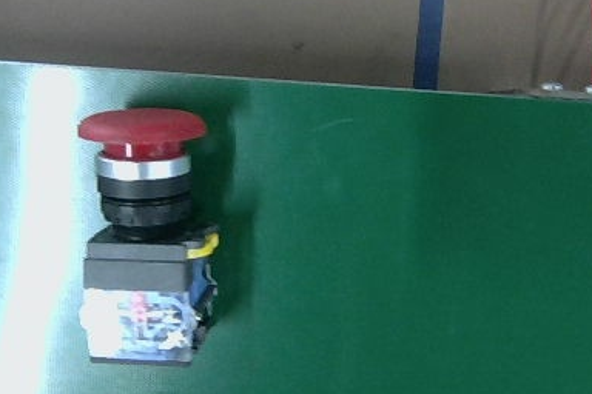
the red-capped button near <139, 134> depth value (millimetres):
219
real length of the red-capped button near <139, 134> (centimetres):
3.9
